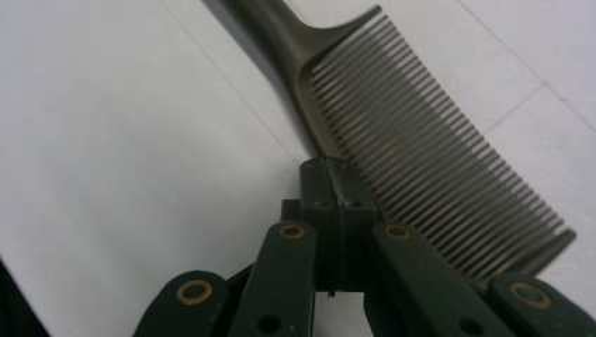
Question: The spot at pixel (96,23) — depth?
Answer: 129 mm.

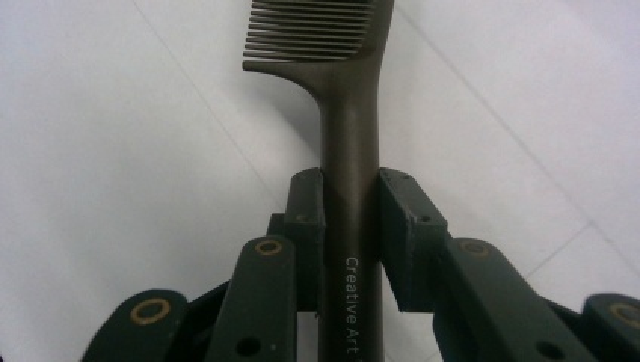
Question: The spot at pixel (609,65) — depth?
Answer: 137 mm.

